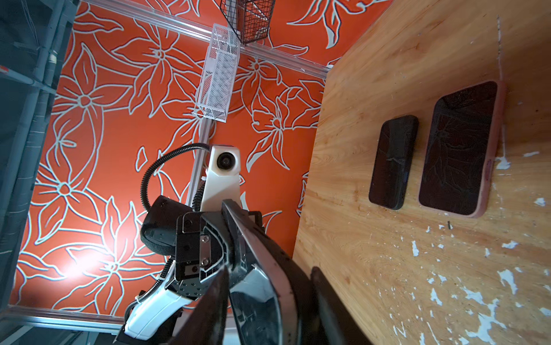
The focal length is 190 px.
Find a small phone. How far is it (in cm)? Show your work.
Position in the image: (399, 130)
Edge pixels: (384, 206), (401, 116)
Size in pixels = √((401 − 384)² + (206 − 116)²) = 92 px
True size ≈ 15.0 cm
Depth = focal length × true size ÷ size in pixels = 190 × 15.0 ÷ 92 = 31.0 cm
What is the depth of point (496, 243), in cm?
19.7
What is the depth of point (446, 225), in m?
0.245
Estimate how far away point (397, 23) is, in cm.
41.5
